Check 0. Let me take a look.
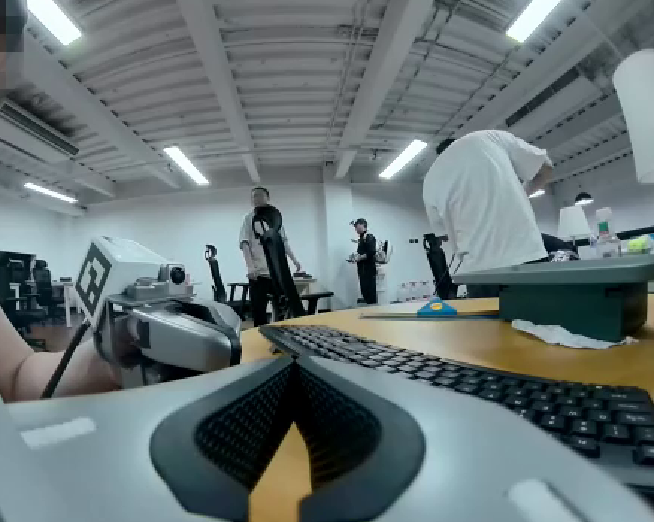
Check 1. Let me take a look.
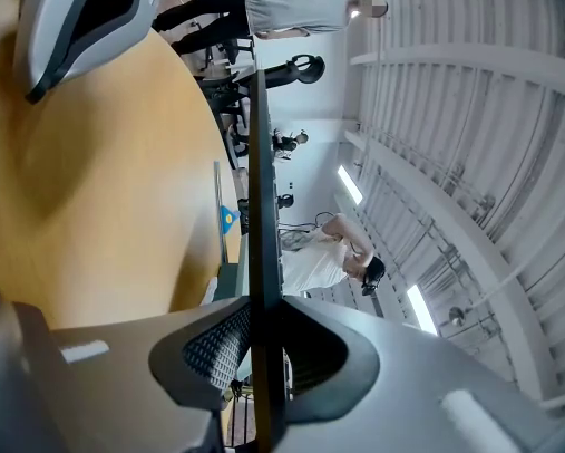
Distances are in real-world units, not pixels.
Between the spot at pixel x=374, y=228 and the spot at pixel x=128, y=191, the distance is twelve feet.
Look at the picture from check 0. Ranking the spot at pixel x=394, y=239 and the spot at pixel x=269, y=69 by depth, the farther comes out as the spot at pixel x=394, y=239.
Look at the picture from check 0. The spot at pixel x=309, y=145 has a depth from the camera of twelve feet.
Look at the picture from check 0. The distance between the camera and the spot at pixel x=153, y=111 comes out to seven feet.
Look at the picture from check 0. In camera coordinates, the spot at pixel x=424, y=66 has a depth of six feet.
